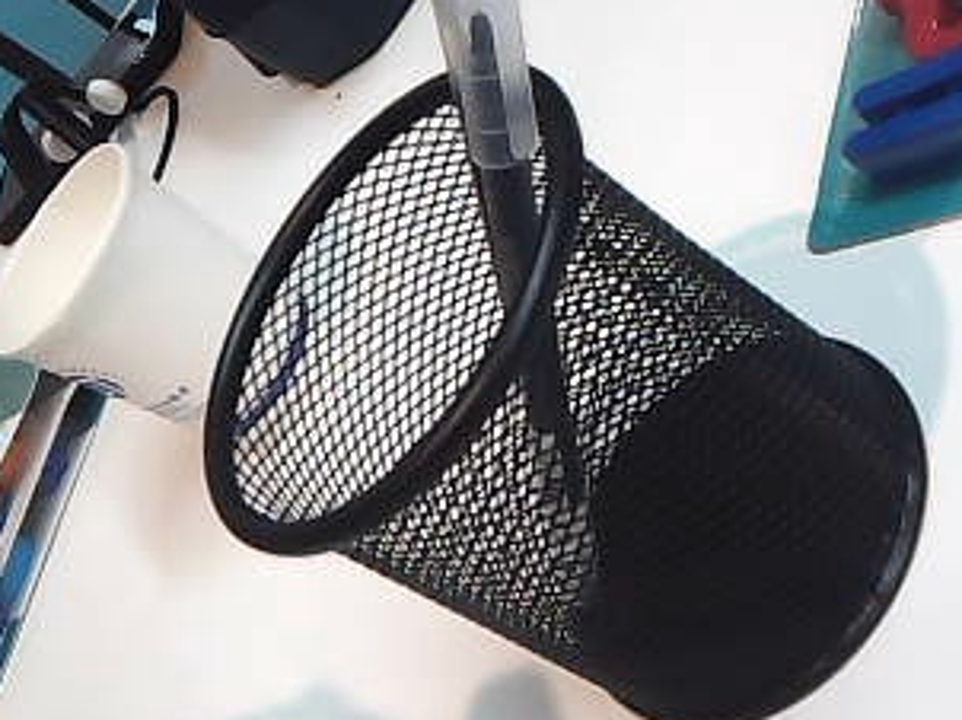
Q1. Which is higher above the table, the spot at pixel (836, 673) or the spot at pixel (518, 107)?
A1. the spot at pixel (518, 107)

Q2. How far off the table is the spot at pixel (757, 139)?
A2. approx. 0.0 cm

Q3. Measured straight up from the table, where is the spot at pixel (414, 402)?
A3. approx. 6.3 cm

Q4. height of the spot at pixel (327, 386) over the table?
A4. approx. 8.0 cm

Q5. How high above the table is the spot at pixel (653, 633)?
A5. approx. 2.6 cm

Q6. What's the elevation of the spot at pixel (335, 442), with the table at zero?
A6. approx. 7.7 cm

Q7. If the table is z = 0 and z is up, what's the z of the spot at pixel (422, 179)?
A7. approx. 8.5 cm

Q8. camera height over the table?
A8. approx. 20.8 cm

